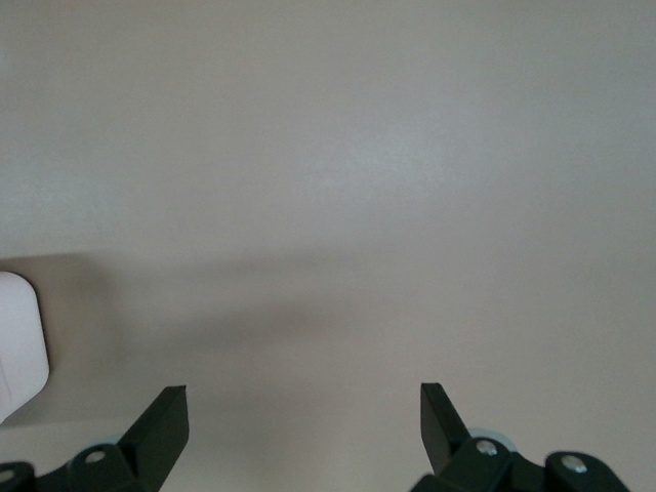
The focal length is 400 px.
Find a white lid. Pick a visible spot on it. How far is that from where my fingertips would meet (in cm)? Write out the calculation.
Where the fingertips would meet: at (304, 392), depth ~ 16.4 cm
White lid: at (24, 358), depth ~ 53.7 cm
Ahead = object depth - fingertip depth = 53.7 - 16.4 = 37.3 cm
Right of the fingertips ~ -40.8 cm
Down from the fingertips ~ 9.2 cm
Total distance = sqrt(ahead**2 + right**2 + down**2) = sqrt(37.3**2 + (-40.8)**2 + 9.2**2) = 56.0 cm
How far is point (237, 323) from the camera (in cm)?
59.6
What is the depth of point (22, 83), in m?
0.556
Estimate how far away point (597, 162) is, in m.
0.564
